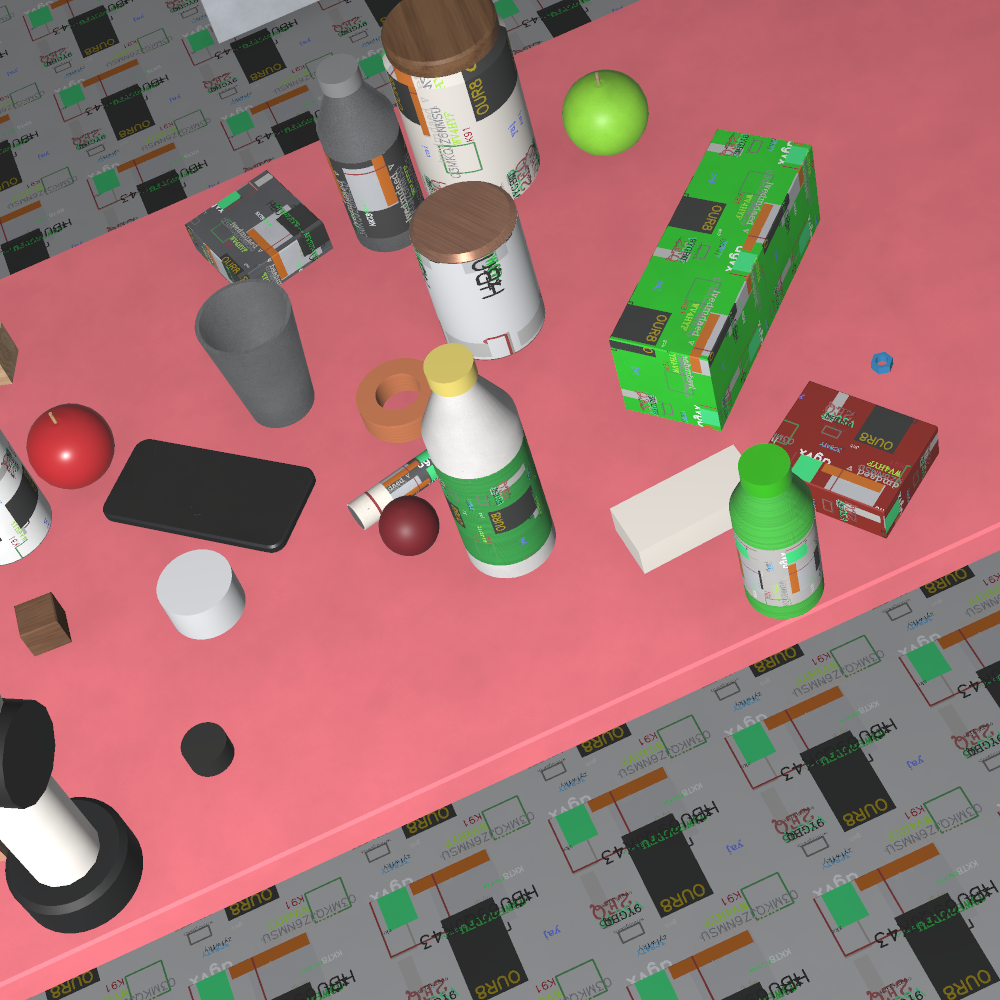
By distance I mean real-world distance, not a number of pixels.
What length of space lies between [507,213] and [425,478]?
0.604 feet

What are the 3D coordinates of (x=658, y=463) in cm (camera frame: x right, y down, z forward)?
(10.5, -2.4, 133.5)

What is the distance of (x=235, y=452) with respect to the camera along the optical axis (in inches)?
55.72

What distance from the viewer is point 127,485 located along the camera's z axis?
1407 mm

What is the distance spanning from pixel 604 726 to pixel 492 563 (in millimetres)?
129

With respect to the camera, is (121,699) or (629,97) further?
(629,97)

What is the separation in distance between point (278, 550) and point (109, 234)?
14.11 inches

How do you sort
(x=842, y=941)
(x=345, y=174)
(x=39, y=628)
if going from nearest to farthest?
(x=39, y=628), (x=345, y=174), (x=842, y=941)

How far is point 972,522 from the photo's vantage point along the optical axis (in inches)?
49.55

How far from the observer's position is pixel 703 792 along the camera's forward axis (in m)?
1.989

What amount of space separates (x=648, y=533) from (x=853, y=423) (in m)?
0.149

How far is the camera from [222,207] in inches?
59.84

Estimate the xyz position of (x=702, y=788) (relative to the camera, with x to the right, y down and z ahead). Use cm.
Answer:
(20.0, 28.4, 199.2)

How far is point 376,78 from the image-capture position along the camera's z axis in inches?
106.22

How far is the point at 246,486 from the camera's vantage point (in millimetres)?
1385

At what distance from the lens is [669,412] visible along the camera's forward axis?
134.6 cm

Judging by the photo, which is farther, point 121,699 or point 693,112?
point 693,112
